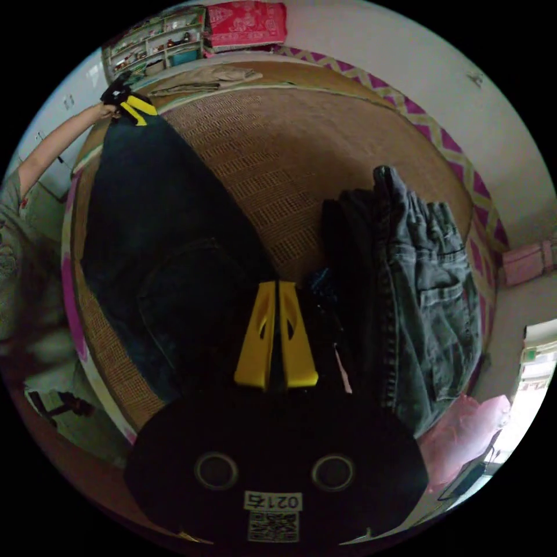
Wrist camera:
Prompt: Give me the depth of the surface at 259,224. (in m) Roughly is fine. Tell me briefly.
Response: From the viewpoint of this photo, the surface at 259,224 is 0.23 metres away.

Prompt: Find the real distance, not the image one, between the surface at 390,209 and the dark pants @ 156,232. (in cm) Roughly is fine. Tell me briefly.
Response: From the surface at 390,209 to the dark pants @ 156,232 it is 29 centimetres.

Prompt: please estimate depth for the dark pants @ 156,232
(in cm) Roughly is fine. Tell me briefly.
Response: The camera sees the dark pants @ 156,232 at a depth of 19 centimetres.

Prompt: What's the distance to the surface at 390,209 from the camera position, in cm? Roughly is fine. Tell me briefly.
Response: The camera is separated from the surface at 390,209 by 13 centimetres.

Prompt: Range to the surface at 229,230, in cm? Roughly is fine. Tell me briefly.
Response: The z-distance from the camera to the surface at 229,230 is 21 centimetres.

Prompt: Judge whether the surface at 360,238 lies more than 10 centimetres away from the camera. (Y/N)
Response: Y

